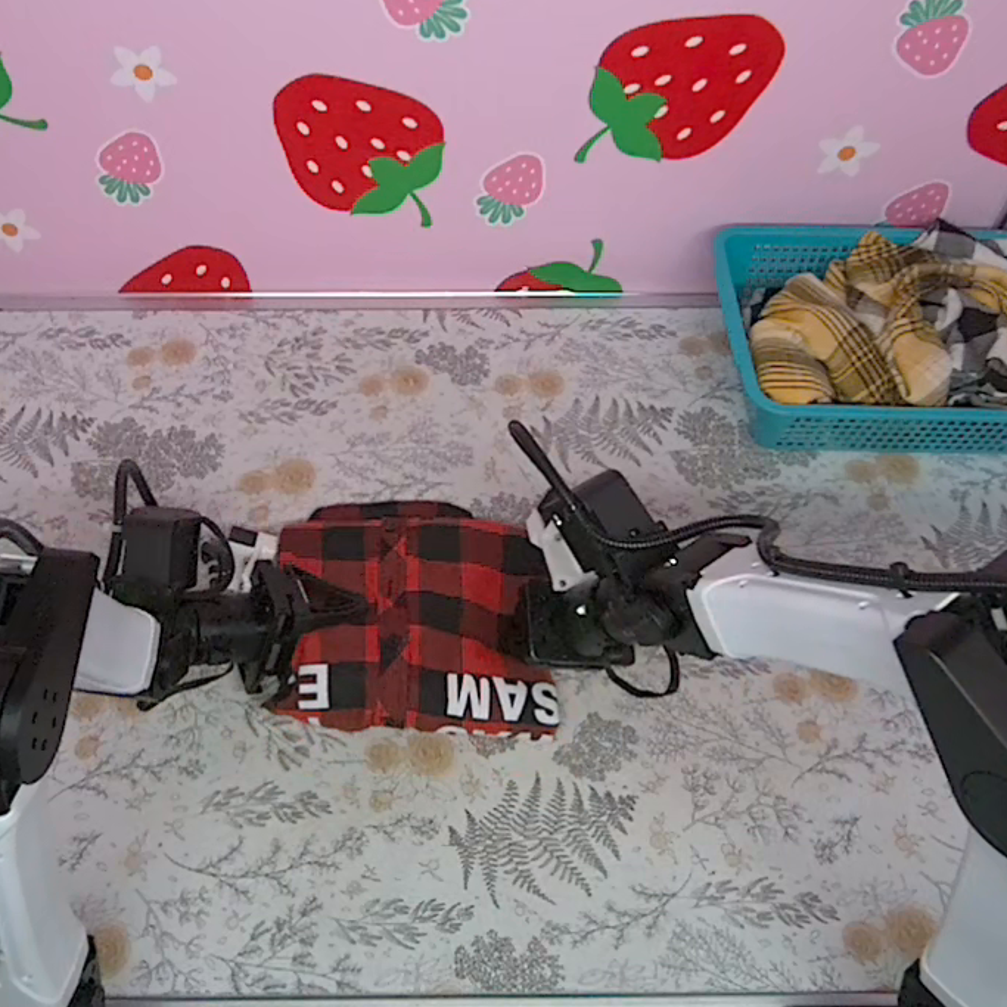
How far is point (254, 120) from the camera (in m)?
1.09
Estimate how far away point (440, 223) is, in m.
1.19
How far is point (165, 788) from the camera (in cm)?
88.5
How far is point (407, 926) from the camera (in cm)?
81.8
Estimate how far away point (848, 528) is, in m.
1.05
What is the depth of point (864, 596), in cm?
57.4
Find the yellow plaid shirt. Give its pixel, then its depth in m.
(863, 332), 1.059 m
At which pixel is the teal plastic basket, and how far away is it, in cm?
(849, 341), 105.8 cm
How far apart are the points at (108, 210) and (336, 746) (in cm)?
62.4
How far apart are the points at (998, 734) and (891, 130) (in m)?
0.79
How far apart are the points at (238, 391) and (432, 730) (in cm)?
44.0
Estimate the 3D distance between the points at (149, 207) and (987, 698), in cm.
93.8
